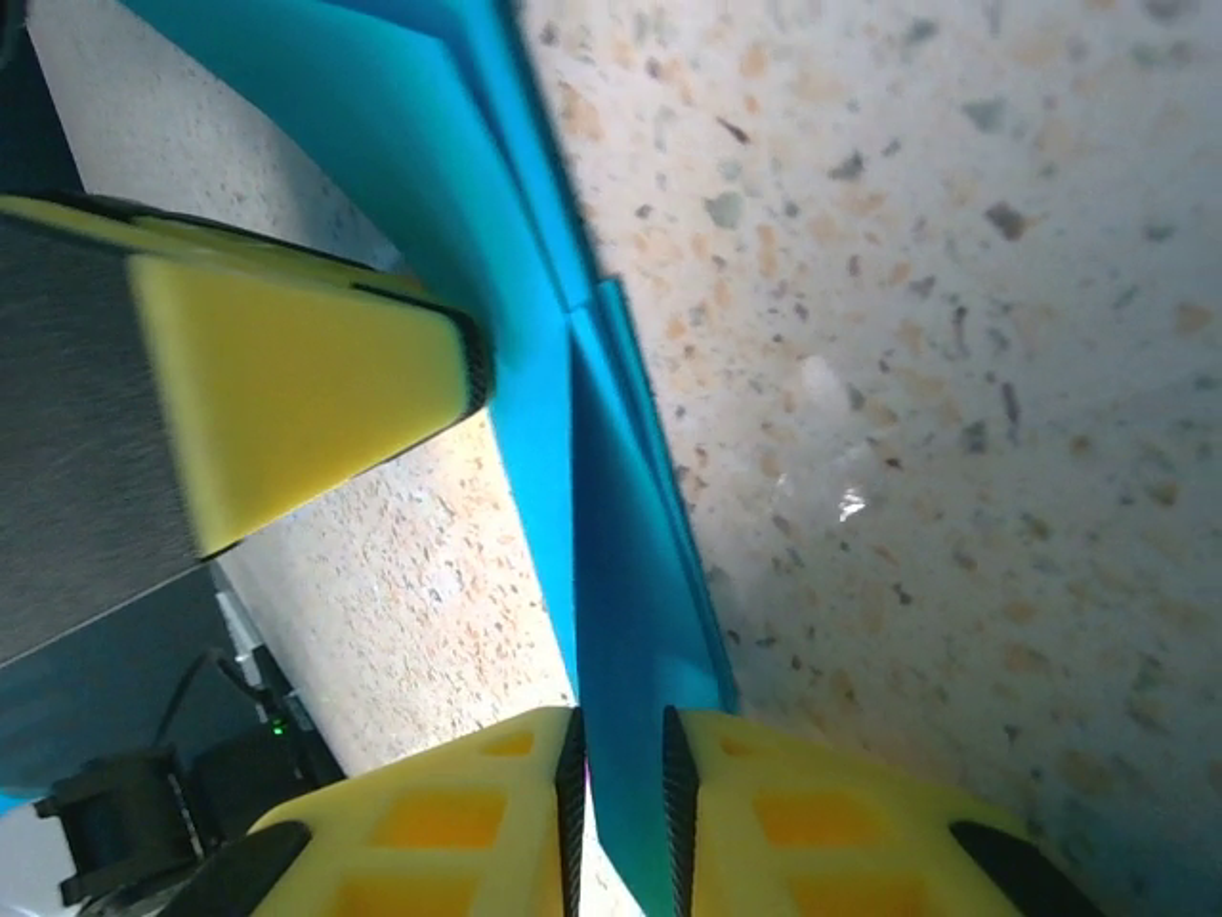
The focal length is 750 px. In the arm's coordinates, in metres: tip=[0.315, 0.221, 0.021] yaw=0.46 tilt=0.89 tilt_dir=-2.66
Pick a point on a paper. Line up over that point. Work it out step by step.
Paper: at (409, 96)
Spot straight below the gripper: (692, 700)
Offset right in the picture: about -0.055 m
Offset up in the picture: about 0.072 m
Picture right, in the arm's axes = (cos(yaw), sin(yaw)) = (cos(0.46), sin(0.46)) = (0.896, 0.444)
Picture up, in the arm's axes = (-sin(yaw), cos(yaw)) = (-0.444, 0.896)
Move = offset right * picture right + offset up * picture up = -0.055 * (0.896, 0.444) + 0.072 * (-0.444, 0.896) = (-0.081, 0.040) m
Goal = tip + move = (0.315, 0.221) + (-0.081, 0.040) = (0.234, 0.261) m
Length of the move = sqrt((-0.081)^2 + 0.040^2) = 0.090 m
Lined up before the move (within 0.02 m)? 0.090 >= 0.02, so no
